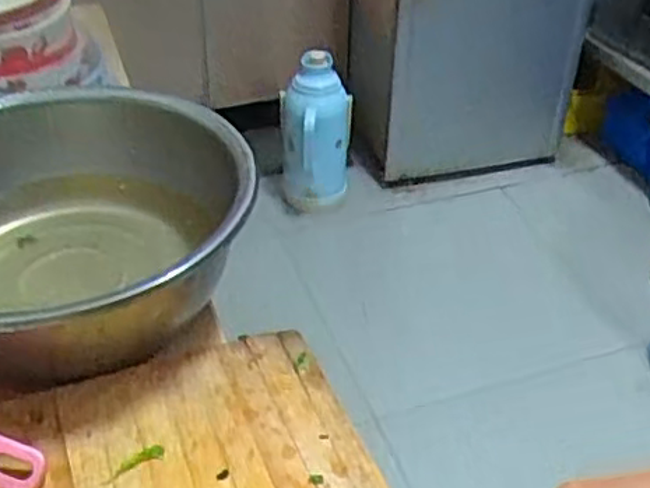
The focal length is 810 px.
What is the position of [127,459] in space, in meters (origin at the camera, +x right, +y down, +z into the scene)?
(-0.117, 0.127, 0.480)

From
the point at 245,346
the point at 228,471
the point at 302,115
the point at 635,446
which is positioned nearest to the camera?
the point at 228,471

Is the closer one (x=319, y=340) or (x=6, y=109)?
(x=6, y=109)

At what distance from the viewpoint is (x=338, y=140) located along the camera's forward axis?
1.780m

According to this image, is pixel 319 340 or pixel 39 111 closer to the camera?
pixel 39 111

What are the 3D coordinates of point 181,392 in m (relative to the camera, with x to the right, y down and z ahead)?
(-0.092, 0.095, 0.520)

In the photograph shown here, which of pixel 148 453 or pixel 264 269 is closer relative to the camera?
pixel 148 453

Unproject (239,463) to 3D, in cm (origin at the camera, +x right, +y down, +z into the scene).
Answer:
(-5.1, 13.1, 48.2)

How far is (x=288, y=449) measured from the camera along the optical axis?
0.493 m

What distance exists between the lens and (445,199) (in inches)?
74.23

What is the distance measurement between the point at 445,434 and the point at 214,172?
0.931m

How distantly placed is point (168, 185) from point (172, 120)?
0.057 meters

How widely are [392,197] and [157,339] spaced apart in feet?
4.439

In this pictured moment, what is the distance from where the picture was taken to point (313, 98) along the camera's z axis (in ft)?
5.578

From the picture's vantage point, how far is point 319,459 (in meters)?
0.488

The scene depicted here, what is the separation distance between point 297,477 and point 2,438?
0.552ft

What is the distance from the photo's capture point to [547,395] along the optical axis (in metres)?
1.478

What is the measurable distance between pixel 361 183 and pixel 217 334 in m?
1.352

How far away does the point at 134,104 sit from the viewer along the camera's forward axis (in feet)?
2.177

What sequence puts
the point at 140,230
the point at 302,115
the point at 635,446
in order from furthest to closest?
1. the point at 302,115
2. the point at 635,446
3. the point at 140,230

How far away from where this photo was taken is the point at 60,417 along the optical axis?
0.507m

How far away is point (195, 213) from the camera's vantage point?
64.8cm

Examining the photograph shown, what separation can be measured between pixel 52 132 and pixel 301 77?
41.07 inches
